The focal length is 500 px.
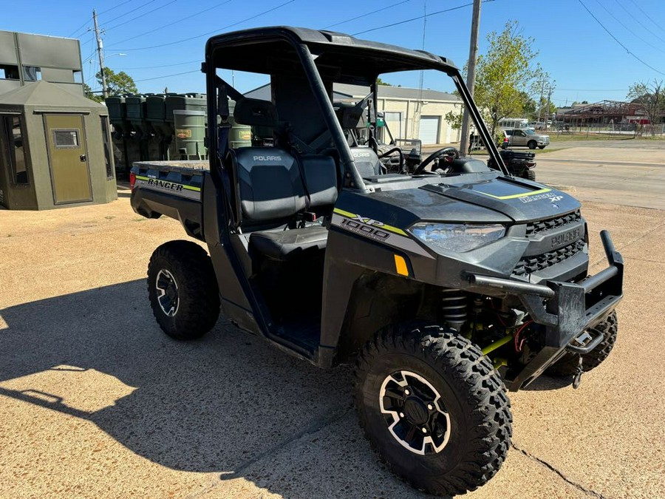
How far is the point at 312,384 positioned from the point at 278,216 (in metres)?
1.18

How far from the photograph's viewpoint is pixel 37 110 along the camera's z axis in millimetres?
9438

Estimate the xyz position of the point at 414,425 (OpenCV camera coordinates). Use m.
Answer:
(0.39, 0.84, 2.40)

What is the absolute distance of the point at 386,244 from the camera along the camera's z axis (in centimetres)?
228

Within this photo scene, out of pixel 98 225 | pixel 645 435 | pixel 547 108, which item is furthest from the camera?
pixel 547 108

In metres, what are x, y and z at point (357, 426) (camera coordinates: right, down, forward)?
(0.15, 1.04, 2.96)

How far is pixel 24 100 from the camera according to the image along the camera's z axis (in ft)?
30.7

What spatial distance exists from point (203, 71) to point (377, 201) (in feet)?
5.82

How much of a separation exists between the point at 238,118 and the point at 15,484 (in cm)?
236

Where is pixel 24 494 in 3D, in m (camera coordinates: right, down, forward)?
(-1.47, 1.17, 2.40)

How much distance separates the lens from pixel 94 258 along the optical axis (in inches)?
256

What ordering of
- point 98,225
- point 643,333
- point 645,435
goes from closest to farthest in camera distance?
point 645,435 < point 643,333 < point 98,225

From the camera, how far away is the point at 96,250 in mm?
6891

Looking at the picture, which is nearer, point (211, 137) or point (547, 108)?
point (211, 137)

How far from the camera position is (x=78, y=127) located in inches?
395

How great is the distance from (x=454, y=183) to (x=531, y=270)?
2.54 ft

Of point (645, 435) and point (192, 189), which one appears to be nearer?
point (645, 435)

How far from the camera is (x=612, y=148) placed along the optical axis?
34250 mm

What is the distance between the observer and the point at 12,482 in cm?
247

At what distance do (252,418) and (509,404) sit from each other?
1.52 meters

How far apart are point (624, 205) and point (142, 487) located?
1127cm

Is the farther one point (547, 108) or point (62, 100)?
point (547, 108)

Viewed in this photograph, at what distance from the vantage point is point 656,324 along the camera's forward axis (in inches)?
173
